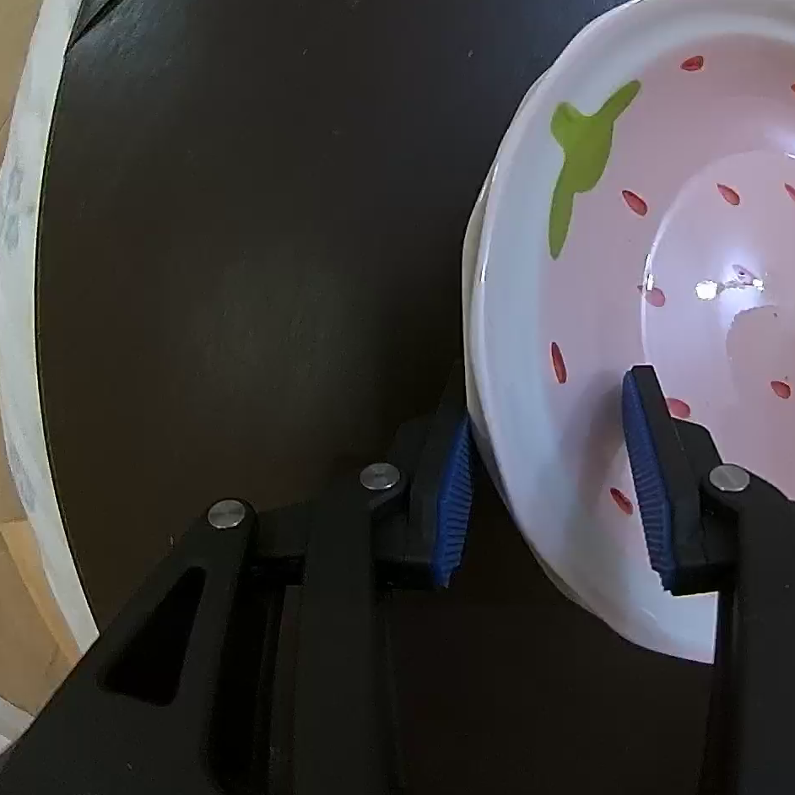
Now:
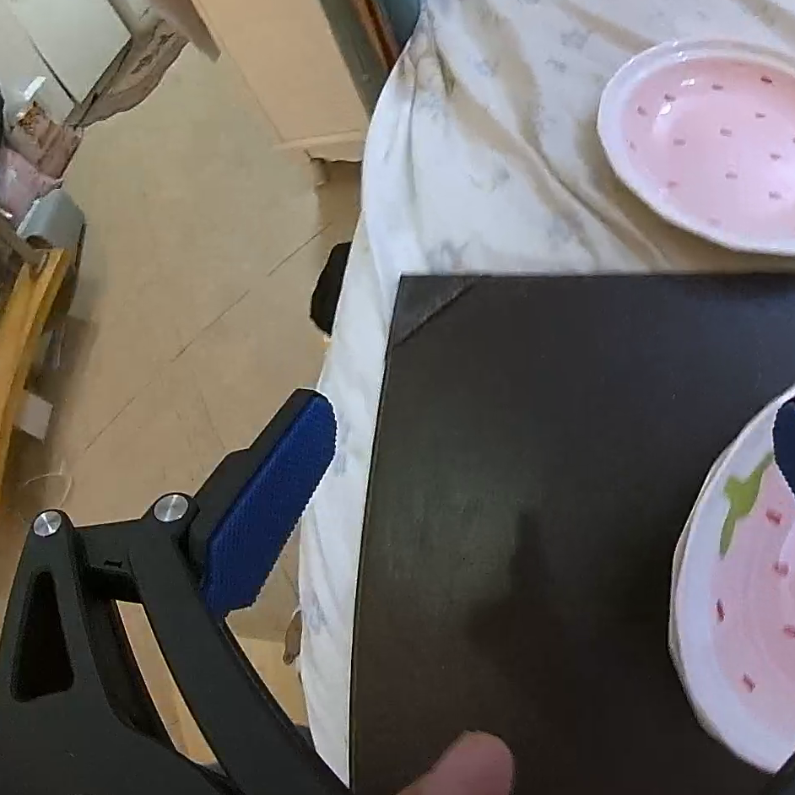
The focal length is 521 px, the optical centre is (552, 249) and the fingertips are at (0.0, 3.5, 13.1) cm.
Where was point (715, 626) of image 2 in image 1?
[552, 390]
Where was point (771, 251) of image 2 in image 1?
out of view
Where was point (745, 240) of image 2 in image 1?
out of view
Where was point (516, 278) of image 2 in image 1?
out of view
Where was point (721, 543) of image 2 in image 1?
[552, 232]
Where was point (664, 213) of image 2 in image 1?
out of view
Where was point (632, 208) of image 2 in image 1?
out of view
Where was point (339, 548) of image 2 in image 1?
[18, 360]
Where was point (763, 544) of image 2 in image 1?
[621, 247]
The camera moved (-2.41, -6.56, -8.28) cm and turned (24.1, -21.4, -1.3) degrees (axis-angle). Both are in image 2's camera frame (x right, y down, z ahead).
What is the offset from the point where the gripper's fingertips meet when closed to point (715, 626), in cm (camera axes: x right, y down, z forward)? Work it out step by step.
Same point in image 1: (552, 390)
Lens distortion: too large to triangulate
Estimated depth ≈ 15.6 cm
Right of the camera ≈ 6.3 cm
Down from the camera ≈ 14.7 cm
Offset = (right, down, depth) - fingertips = (6.3, 14.7, 15.6) - (0.0, 3.5, 13.1) = (6.3, 11.2, 2.5) cm
If I closed now, would that point be between the fingertips? no
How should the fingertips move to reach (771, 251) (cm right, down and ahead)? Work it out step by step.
Same point in image 1: out of view, so can't triangulate
Estimated depth ≈ 26.1 cm
Right of the camera ≈ 11.7 cm
Down from the camera ≈ 0.1 cm
Offset = (right, down, depth) - fingertips = (11.7, 0.1, 26.1) - (0.0, 3.5, 13.1) = (11.7, -3.4, 13.0) cm
If I closed now, would that point be between the fingertips? no
